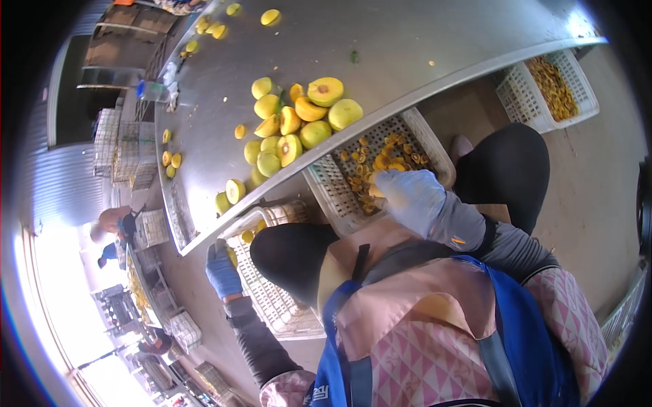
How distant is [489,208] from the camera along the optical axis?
27.6 centimetres

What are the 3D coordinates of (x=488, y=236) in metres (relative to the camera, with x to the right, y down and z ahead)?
(0.218, 0.038, 0.238)

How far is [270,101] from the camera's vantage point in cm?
43.0

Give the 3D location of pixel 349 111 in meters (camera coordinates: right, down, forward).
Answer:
(0.025, -0.180, 0.354)

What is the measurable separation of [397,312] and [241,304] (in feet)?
1.10

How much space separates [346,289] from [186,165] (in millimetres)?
756

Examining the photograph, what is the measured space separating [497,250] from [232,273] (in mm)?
480

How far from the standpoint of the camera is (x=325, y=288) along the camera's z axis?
41.9 centimetres

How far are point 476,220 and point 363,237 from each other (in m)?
0.29

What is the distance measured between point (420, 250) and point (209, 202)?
2.102 ft

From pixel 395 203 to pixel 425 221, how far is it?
51 millimetres

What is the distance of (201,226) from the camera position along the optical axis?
0.64 meters

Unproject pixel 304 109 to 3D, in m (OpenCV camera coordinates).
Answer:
(-0.061, -0.194, 0.370)

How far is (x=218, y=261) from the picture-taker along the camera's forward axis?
1.242 ft

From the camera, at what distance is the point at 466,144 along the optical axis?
58.7 cm

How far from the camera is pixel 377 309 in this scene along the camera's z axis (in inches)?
8.69

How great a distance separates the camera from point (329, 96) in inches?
14.12

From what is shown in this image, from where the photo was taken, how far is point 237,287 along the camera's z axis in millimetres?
384
